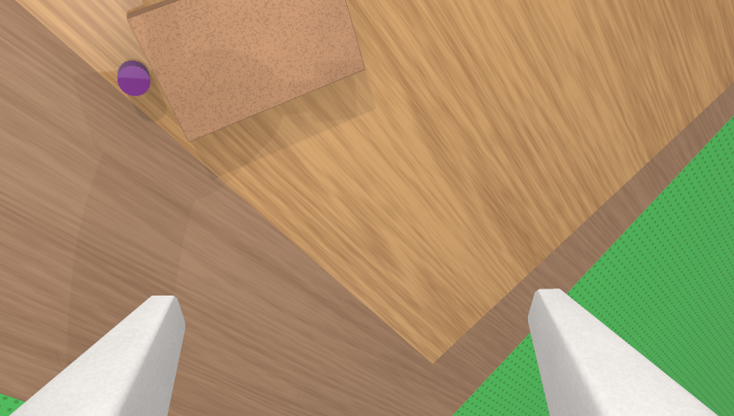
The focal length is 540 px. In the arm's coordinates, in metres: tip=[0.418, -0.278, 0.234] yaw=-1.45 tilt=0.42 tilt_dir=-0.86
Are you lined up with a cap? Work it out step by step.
Cap: pixel (133, 78)
Going straight down, the gripper lands at: (232, 109)
Gap right in the picture ~ -0.047 m
Gap up in the picture ~ 0.019 m
Picture right, in the arm's axes = (cos(yaw), sin(yaw)) = (cos(-1.45), sin(-1.45)) = (0.121, -0.993)
Picture up, in the arm's axes = (-sin(yaw), cos(yaw)) = (0.993, 0.121)
Move = gap right * picture right + gap up * picture up = -0.047 * (0.121, -0.993) + 0.019 * (0.993, 0.121) = (0.013, 0.049) m
Target = tip + move = (0.418, -0.278) + (0.013, 0.049) = (0.431, -0.229) m
Distance to move = sqrt(0.013**2 + 0.049**2) = 0.051 m
Lined up (within 0.02 m)? 0.051 >= 0.02, so no
